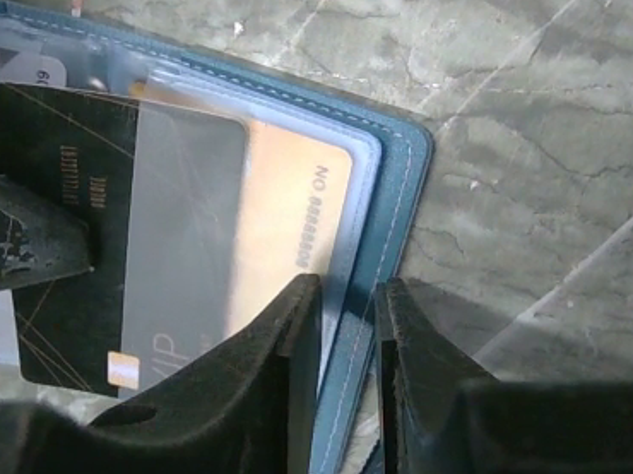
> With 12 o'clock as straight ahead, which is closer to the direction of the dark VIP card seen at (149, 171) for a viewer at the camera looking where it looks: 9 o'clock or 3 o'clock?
9 o'clock
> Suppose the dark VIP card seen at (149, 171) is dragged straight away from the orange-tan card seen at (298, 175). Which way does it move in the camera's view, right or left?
left
